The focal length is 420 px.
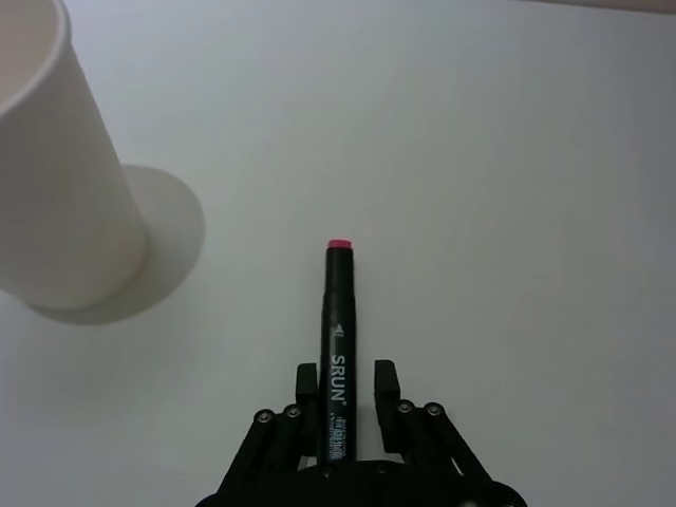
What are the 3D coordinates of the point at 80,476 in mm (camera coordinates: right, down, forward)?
(-112, 98, 181)

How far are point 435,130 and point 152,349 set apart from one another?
218 mm

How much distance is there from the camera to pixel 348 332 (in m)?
0.175

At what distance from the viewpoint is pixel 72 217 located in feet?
0.496

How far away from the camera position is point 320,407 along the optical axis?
0.539 feet

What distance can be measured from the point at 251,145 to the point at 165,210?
6.8cm

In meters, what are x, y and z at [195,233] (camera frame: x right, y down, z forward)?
(-0.079, -0.011, 0.235)

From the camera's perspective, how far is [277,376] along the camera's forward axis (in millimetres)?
204

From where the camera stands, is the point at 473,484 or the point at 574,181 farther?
the point at 574,181

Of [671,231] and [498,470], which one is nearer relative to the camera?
[498,470]

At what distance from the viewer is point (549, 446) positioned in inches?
7.79

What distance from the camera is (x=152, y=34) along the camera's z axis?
308 millimetres

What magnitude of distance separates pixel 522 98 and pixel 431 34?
8.7 centimetres

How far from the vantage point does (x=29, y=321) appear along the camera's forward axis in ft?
0.689

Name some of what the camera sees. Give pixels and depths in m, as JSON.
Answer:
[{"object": "black pen", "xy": [338, 318], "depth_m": 0.176}]

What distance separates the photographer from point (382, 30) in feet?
1.051

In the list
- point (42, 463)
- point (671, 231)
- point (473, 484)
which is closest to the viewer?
point (473, 484)

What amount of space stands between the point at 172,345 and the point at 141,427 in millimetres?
39
